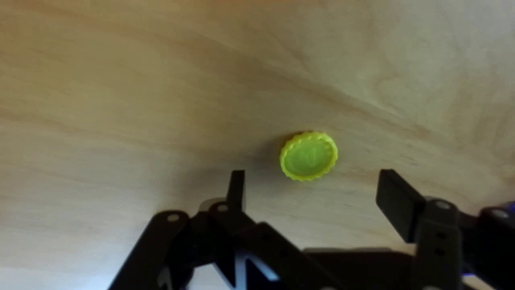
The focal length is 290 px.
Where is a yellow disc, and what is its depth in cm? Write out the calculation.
Position in the image: (308, 157)
Endpoints: (281, 165), (336, 146)
Size in pixels = sqrt((336 - 281)^2 + (165 - 146)^2) = 58 px
Actual size ≈ 3.1 cm
Distance = focal length * actual size / size in pixels = 290 * 3.1 / 58 = 15.5 cm
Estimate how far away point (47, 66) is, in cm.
11.9
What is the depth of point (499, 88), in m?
0.15
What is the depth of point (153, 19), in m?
0.11
